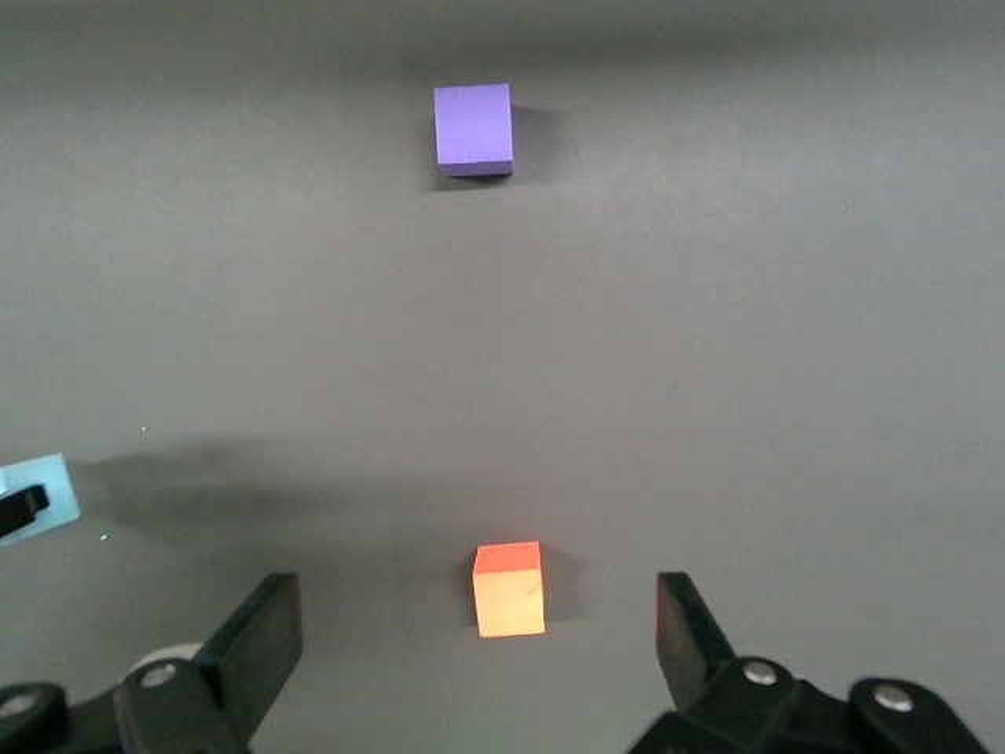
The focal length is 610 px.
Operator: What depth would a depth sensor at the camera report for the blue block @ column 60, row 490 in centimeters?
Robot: 54.8 centimetres
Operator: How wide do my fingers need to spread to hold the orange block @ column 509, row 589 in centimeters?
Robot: 6.6 centimetres
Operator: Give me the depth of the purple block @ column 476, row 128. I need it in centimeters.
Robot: 48.9 centimetres
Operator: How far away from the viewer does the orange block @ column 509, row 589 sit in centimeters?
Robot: 55.2 centimetres
